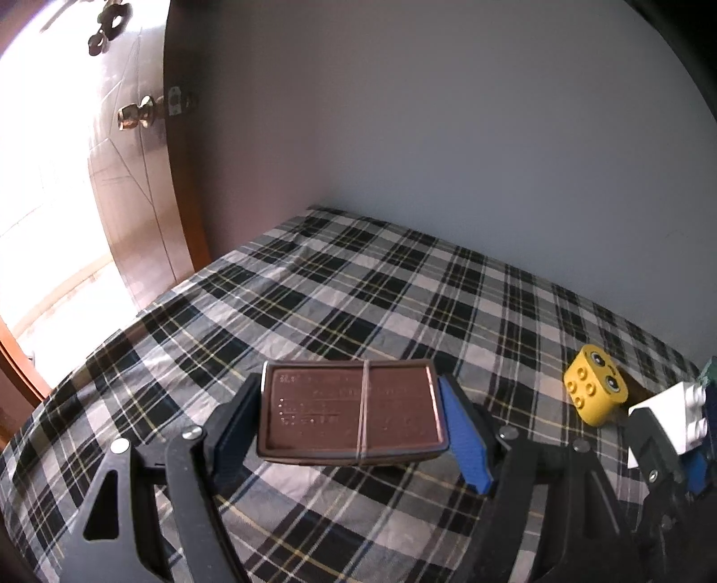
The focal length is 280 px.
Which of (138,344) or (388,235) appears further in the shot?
(388,235)

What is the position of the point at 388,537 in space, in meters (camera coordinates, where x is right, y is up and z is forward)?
(0.019, -0.112, 0.098)

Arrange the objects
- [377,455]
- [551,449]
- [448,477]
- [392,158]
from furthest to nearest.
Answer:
[392,158], [448,477], [377,455], [551,449]

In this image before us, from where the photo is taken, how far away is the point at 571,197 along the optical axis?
0.22m

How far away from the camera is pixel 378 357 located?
19.0cm

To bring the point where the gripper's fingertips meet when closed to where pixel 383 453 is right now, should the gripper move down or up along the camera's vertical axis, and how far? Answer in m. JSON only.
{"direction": "down", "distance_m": 0.018}

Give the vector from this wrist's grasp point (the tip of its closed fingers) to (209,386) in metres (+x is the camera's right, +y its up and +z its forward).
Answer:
(-0.094, -0.018, 0.030)

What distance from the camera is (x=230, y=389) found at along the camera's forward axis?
0.16 meters

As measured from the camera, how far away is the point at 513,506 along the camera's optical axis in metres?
0.04

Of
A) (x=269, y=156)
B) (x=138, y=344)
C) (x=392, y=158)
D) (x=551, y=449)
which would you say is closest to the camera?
(x=551, y=449)

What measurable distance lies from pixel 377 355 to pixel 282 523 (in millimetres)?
127

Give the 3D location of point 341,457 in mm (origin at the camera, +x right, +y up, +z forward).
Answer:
(-3, -54, 88)

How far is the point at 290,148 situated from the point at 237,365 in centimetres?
36.1

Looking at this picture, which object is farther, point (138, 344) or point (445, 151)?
point (445, 151)

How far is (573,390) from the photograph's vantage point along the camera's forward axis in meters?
0.15

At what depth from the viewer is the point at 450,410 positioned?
95 mm

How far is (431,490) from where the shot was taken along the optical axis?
11.8 cm

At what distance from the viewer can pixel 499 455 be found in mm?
65

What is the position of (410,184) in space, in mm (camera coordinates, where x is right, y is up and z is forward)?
(78, 161, 328)

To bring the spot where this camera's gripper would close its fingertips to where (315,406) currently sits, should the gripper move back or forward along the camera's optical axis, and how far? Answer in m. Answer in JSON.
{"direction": "back", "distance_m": 0.031}

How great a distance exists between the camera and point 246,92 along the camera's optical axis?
348mm

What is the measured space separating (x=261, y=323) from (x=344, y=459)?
0.15 metres

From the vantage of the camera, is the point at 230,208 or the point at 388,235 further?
the point at 230,208

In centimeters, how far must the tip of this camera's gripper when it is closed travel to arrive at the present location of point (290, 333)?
8.7

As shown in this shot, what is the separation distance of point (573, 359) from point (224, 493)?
28.8cm

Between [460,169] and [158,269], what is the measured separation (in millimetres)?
699

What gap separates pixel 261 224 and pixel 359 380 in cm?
47.9
